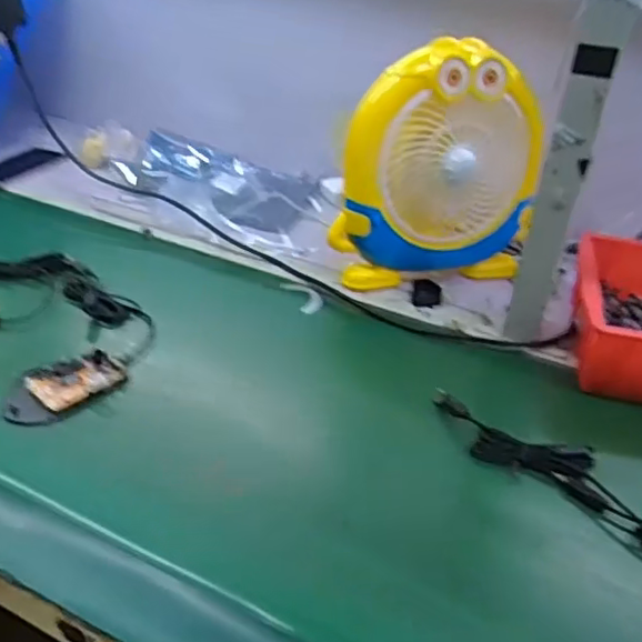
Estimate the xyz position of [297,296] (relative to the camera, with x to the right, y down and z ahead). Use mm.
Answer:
(-27, -29, 756)

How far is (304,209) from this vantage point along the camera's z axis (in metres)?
0.942

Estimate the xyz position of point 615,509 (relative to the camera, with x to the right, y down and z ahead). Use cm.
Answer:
(23.1, 14.8, 51.7)

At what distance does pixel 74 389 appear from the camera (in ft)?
1.920

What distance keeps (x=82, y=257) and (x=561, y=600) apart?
614 millimetres

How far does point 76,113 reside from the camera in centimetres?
116.0

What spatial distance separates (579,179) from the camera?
1.977 feet

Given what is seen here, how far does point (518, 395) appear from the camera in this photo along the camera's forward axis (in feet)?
2.267

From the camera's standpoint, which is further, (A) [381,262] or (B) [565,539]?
(A) [381,262]

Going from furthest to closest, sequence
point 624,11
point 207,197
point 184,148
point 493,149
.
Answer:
point 184,148, point 207,197, point 493,149, point 624,11

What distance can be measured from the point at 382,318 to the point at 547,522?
280 millimetres

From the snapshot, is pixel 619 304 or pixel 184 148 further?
pixel 184 148

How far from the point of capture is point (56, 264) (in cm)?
76.1

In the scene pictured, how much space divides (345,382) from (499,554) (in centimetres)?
22.6

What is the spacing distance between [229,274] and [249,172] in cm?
32.8

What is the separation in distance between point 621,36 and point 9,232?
698 millimetres

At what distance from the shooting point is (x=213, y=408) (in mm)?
620

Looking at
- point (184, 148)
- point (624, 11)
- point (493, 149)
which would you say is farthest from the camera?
point (184, 148)

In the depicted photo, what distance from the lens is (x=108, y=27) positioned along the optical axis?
109.4 cm

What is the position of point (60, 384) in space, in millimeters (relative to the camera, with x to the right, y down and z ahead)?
(-231, 57, 585)

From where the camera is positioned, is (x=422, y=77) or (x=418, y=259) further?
(x=418, y=259)

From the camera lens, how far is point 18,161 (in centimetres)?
104.4

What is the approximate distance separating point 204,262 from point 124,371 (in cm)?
22.1
